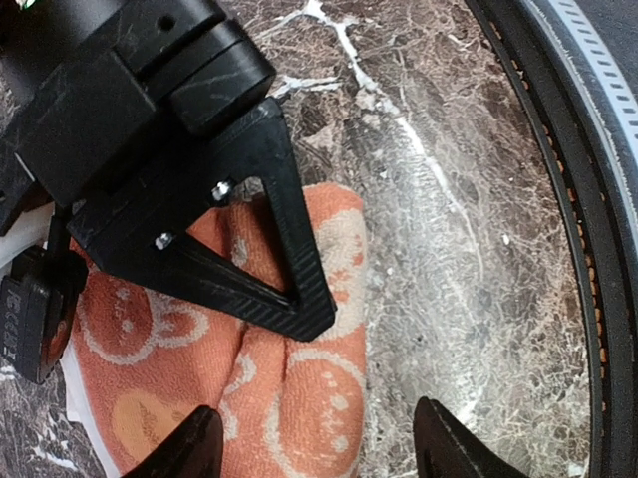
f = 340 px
> Before grasping the cloth located at (152, 356), does the gripper need to go left? Answer yes or no.
Yes.
> if the hand moves 2.5 centimetres straight ahead, does it still fall short of the cloth located at (152, 356)
Answer yes or no.
Yes.
